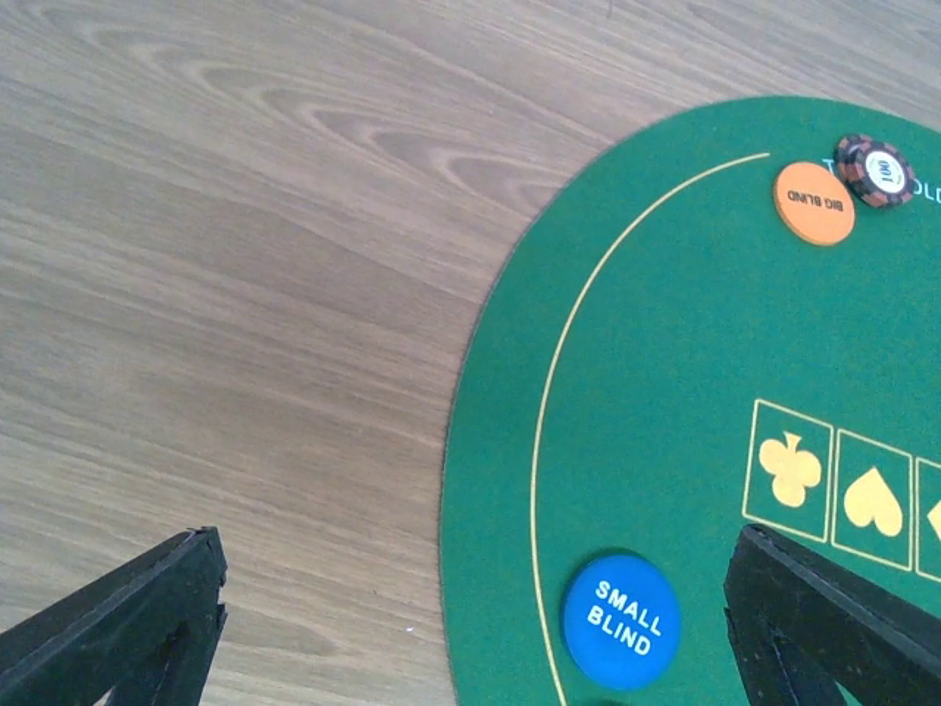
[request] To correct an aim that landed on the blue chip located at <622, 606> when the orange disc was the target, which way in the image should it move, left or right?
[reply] Right
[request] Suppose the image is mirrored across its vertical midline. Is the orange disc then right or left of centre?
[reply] Left
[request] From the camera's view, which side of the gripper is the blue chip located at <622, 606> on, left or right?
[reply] Right
